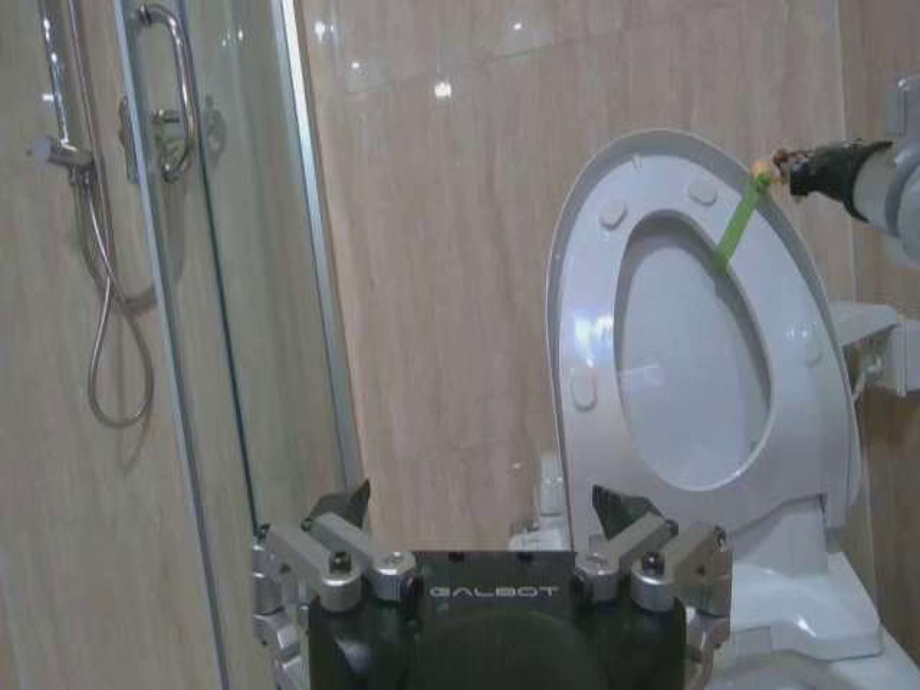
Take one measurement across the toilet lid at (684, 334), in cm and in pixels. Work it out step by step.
Real size ~ 37.6 cm
Opposite edges: (549, 349), (829, 319)
Size in pixels = sqrt((829 - 549)**2 + (349 - 319)**2) = 282 px
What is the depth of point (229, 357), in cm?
71.0
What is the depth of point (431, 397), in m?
1.030
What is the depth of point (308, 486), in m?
0.915
